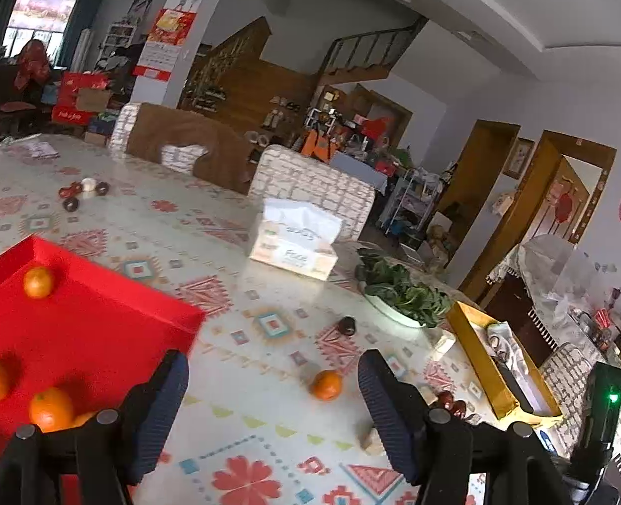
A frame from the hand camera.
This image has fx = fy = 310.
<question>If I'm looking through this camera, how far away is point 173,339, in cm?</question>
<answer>26.4 cm</answer>
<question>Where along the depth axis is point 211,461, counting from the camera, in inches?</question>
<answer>7.1 in</answer>
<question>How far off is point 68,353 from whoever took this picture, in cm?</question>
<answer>18.7 cm</answer>
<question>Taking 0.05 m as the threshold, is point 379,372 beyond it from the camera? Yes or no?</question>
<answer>yes</answer>
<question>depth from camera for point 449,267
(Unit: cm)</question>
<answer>315.0 cm</answer>
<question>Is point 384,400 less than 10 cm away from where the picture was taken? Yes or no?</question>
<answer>yes</answer>
